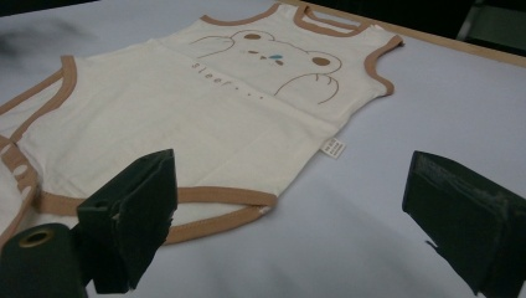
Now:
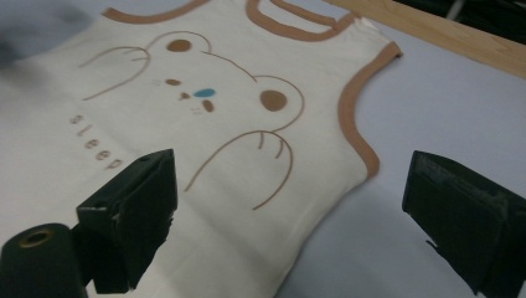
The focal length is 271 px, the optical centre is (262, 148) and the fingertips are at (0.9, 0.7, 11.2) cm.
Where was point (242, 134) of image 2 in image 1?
[304, 74]
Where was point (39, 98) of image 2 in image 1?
[169, 56]
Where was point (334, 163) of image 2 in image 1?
[365, 86]
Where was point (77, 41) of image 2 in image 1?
[184, 32]
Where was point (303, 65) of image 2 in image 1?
[338, 47]
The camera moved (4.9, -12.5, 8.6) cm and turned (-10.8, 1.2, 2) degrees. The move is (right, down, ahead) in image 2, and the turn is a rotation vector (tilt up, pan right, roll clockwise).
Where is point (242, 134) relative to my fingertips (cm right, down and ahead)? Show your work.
In image 1: (304, 74)
Lens distortion: small
Corrected for the turn = (304, 74) rotated by (10.8, -1.2, -2) degrees = (297, 14)
Disparity in y = 14 − 134 = -120 px
Pixels from centre = 14 − 148 = -134 px
Depth = (focal length × move down − pixels from centre × move ahead) / disparity = (271 × (-12.5) − (-134) × 8.6) / (-120) = (-3387.5 − (-1152.4)) / (-120) = -2235.1 / (-120) = 18.6 cm
Right of the camera = (x − centre x) × depth / focal length = (242 − 262) × 18.6 / 271 = -1.4 cm
Down from the camera = (y − centre y) × depth / focal length = (134 − 148) × 18.6 / 271 = -1.0 cm
Offset = (right, down, depth) − fingertips = (-1.4, -1.0, 18.6) − (0.9, 0.7, 11.2) = (-2.3, -1.7, 7.4) cm
Between the fingers? no
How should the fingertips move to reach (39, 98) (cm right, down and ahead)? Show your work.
In image 1: (169, 56)
Lens distortion: small
Corrected for the turn = (169, 56) rotated by (10.8, -1.2, -2) degrees = (150, -3)
Disparity in x = 150 − 39 = 111 px
Pixels from centre = 150 − 262 = -112 px
Depth = (focal length × move right − pixels from centre × move ahead) / disparity = (271 × 4.9 − (-112) × 8.6) / 111 = (1327.9 − (-963.2)) / 111 = 2291.1 / 111 = 20.6 cm
Right of the camera ≈ -17.2 cm
Down from the camera ≈ -3.8 cm
Offset = (right, down, depth) − fingertips = (-17.2, -3.8, 20.6) − (0.9, 0.7, 11.2) = (-18.1, -4.5, 9.4) cm
Between the fingers? no
